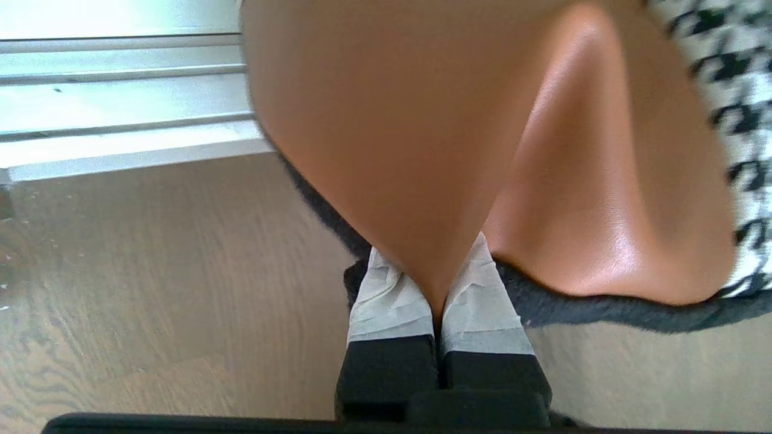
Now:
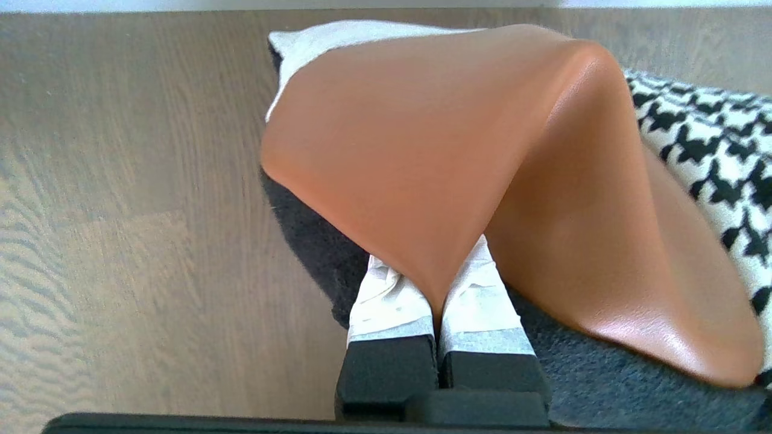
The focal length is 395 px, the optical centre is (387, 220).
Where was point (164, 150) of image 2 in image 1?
[198, 317]
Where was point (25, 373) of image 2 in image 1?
out of view
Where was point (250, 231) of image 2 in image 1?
[284, 385]
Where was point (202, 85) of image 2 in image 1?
[236, 248]
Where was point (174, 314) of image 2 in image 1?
out of view
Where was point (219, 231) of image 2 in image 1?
[253, 389]
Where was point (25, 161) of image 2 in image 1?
[57, 347]
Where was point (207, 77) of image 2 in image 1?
[241, 239]
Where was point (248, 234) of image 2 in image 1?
[282, 388]
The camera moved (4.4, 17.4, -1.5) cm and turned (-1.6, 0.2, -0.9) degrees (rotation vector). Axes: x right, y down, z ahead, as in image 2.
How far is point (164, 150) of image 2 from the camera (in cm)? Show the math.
In image 1: (198, 317)
Lens distortion: small
With the camera's turn undone = (198, 317) rotated by (1.6, -0.2, 0.9) degrees = (196, 303)
Parallax in y = 303 - 150 = 153 px
Pixels from centre = 303 - 220 = 83 px
Depth = (focal length * move down - pixels from centre * move ahead) / parallax = (395 * 17.4 - 83 * (-1.5)) / 153 = (6873 - (-124.5)) / 153 = 6997.5 / 153 = 45.7 cm
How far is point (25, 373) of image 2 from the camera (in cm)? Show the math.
In image 1: out of view, so can't triangulate
Estimated depth: about 44.3 cm
